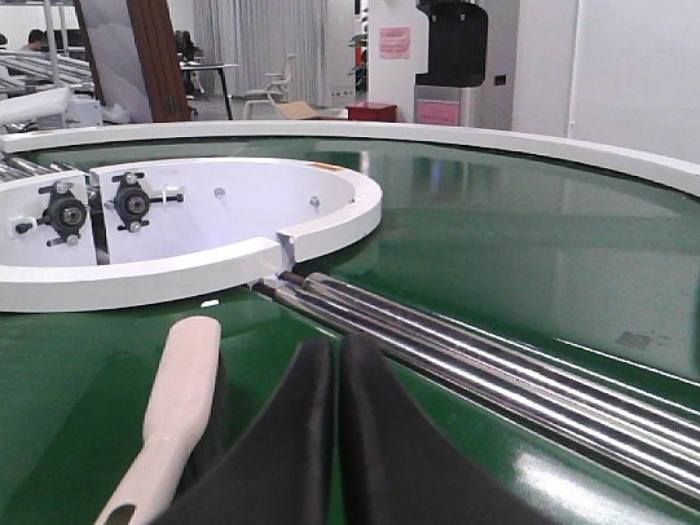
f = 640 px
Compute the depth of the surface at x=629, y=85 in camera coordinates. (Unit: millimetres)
~3177 millimetres

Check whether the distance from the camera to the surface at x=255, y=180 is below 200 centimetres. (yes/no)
yes

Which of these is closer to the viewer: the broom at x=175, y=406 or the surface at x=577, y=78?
the broom at x=175, y=406

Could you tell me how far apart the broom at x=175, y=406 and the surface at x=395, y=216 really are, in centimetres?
~60.9 centimetres

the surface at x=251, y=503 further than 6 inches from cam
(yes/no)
no

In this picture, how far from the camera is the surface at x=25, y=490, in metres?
~0.389 metres

